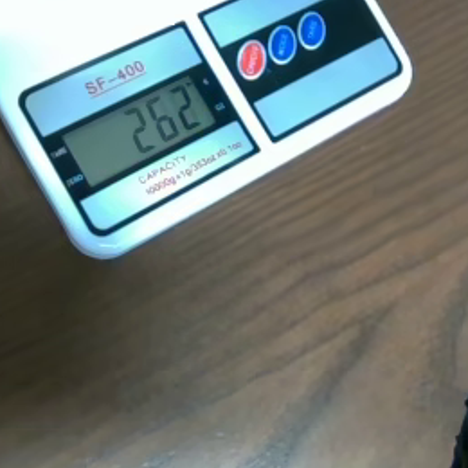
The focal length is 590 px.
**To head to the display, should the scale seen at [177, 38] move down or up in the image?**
down

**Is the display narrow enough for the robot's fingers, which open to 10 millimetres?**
no

